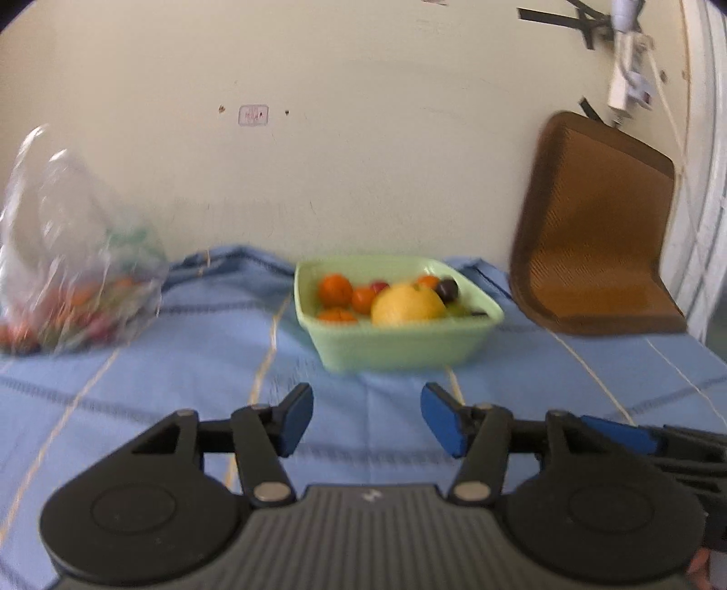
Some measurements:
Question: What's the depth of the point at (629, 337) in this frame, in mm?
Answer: 348 mm or so.

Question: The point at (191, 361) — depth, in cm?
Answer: 25.7 cm, roughly.

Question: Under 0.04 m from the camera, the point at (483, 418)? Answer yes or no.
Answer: No.

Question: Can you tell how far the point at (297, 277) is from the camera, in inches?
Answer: Around 12.5 in.

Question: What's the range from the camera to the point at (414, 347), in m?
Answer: Roughly 0.255 m from the viewpoint.

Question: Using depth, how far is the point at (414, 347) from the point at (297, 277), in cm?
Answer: Roughly 13.4 cm.

